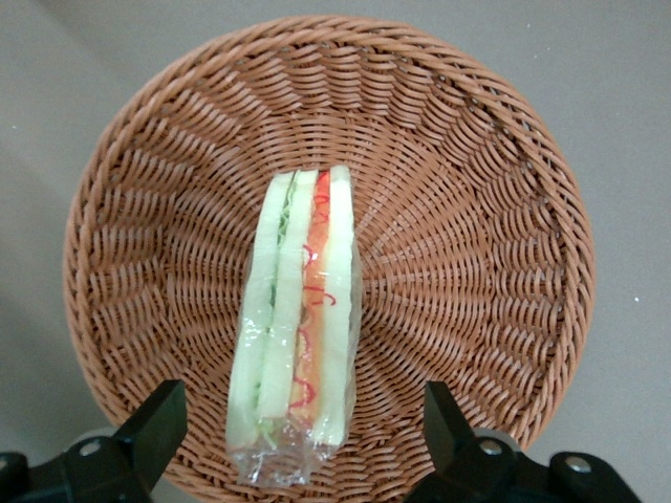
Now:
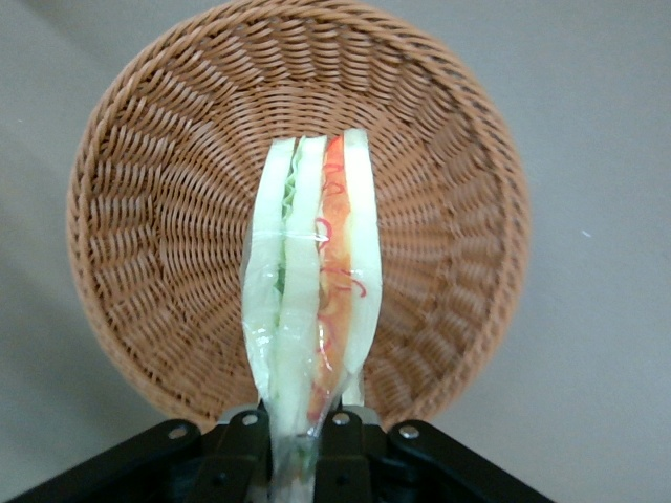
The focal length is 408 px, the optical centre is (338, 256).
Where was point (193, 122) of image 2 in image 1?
[216, 146]
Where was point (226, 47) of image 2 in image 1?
[266, 70]
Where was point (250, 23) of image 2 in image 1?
[297, 46]
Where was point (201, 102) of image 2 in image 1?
[227, 126]
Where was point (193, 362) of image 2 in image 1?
[196, 413]
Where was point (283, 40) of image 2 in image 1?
[331, 67]
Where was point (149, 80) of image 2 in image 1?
[173, 100]
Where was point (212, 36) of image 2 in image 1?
[251, 56]
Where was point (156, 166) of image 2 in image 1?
[170, 193]
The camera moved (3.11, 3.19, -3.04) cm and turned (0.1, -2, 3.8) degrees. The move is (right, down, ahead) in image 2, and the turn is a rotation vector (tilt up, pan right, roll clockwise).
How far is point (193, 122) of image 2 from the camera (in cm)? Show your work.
Match in image 1: (216, 146)
Lens distortion: small
Corrected for the turn = (216, 146) rotated by (-0.1, 2, -3.8) degrees = (225, 156)
Disparity in y = 156 - 122 = 34 px
Pixels from centre = 156 - 256 = -100 px
Depth = (focal length * move down - pixels from centre * move ahead) / disparity = (408 * 3.19 - (-100) * (-3.04)) / 34 = (1301.52 - 304) / 34 = 997.52 / 34 = 29.3 cm
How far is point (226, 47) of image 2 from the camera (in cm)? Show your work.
Match in image 1: (266, 70)
Lens distortion: small
Corrected for the turn = (266, 70) rotated by (-0.1, 2, -3.8) degrees = (269, 77)
Disparity in x = 269 - 226 = 43 px
Pixels from centre = 269 - 338 = -69 px
Depth = (focal length * move right - pixels from centre * move ahead) / disparity = (408 * 3.11 - (-69) * (-3.04)) / 43 = (1268.88 - 209.76) / 43 = 1059.12 / 43 = 24.6 cm
